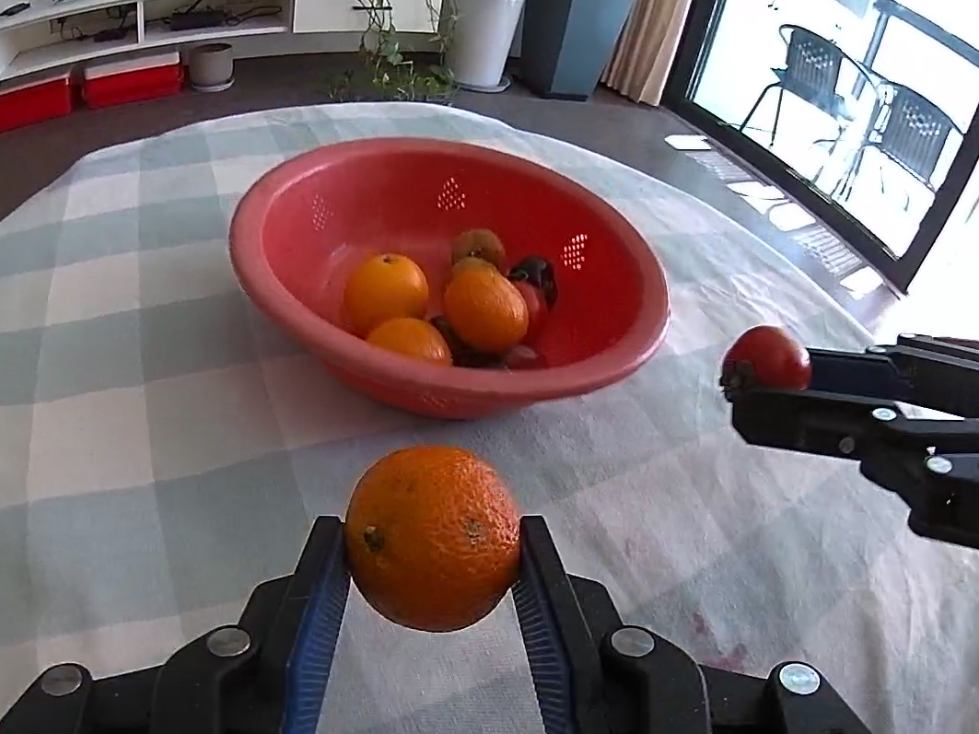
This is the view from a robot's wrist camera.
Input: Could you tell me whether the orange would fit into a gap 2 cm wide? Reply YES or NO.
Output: NO
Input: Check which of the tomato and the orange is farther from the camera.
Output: tomato
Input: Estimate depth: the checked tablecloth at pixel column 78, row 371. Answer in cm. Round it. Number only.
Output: 22
